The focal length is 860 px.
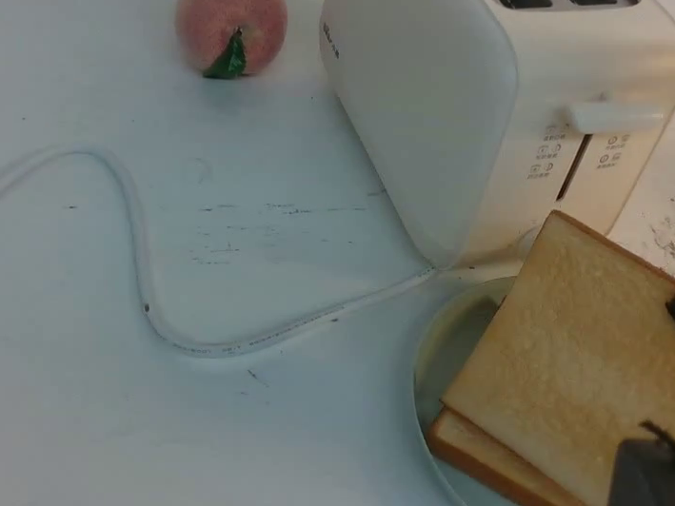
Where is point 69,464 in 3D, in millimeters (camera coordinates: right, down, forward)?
(-124, 98, 396)

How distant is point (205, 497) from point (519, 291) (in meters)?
0.18

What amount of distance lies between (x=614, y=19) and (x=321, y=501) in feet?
0.94

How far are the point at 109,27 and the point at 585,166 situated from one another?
35.3 centimetres

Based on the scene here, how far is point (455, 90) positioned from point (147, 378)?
21.9cm

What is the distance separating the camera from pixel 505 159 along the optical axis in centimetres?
44.5

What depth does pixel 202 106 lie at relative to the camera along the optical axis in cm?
58.8

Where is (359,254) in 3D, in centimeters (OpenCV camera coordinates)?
(1.3, 0.1, 52.6)

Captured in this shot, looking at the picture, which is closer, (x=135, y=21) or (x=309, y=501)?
(x=309, y=501)

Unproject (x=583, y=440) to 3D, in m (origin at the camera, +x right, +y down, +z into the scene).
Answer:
(0.119, 0.091, 0.413)

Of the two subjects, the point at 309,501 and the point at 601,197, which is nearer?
the point at 309,501

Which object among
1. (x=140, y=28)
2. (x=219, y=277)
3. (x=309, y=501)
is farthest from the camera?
(x=140, y=28)

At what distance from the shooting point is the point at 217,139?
56.8cm

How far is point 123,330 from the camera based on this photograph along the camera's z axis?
1.484ft

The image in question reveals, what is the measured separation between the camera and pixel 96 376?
431 mm

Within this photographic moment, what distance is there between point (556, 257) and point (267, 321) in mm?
160

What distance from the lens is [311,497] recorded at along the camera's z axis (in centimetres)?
41.0

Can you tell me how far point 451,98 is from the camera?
46.0 centimetres

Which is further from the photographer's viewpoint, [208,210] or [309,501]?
[208,210]

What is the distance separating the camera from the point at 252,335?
467mm

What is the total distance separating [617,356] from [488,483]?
0.298 ft

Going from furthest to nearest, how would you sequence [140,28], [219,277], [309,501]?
[140,28] → [219,277] → [309,501]

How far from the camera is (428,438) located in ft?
1.43
